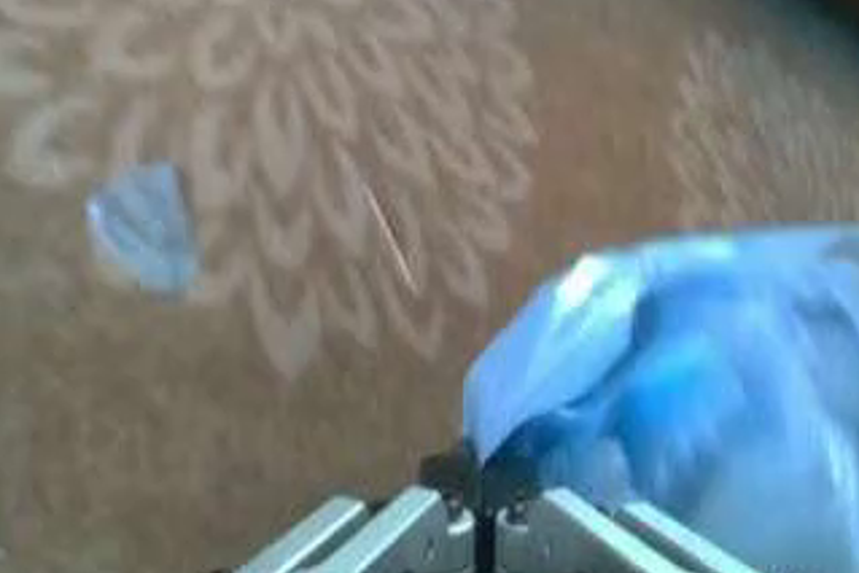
To fit around the small blue scrap, the fingers should spread 50 millimeters.
